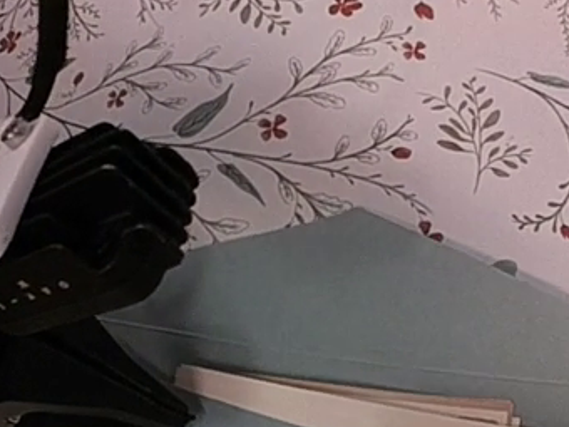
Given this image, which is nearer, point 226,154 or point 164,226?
point 164,226

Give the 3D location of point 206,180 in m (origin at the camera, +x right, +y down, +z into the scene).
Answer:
(-0.034, -0.015, 0.249)

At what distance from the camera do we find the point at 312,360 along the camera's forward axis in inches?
8.17

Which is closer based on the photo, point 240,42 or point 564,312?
point 564,312

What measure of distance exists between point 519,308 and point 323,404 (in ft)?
0.268

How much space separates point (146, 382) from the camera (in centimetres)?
18.2

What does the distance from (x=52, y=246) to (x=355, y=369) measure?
0.454 ft

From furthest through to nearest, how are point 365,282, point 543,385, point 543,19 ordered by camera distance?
point 543,19 > point 365,282 > point 543,385

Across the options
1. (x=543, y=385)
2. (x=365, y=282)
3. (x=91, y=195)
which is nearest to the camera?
(x=91, y=195)

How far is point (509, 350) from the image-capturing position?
0.195 meters

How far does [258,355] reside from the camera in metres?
0.212

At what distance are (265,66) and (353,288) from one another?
0.387ft

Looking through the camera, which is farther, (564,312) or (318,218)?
(318,218)

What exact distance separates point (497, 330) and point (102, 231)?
0.154 metres

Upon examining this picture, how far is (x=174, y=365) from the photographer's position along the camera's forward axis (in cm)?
21.7

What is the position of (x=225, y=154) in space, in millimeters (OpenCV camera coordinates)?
(-26, -26, 253)

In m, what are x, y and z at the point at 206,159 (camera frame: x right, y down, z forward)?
(-0.035, -0.024, 0.254)

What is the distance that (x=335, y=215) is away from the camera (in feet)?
0.754

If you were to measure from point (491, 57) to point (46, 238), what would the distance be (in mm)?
219

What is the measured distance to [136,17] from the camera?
0.304 m

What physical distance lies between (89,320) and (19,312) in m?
0.065

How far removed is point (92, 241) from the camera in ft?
0.326

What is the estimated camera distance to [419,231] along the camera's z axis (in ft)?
0.723
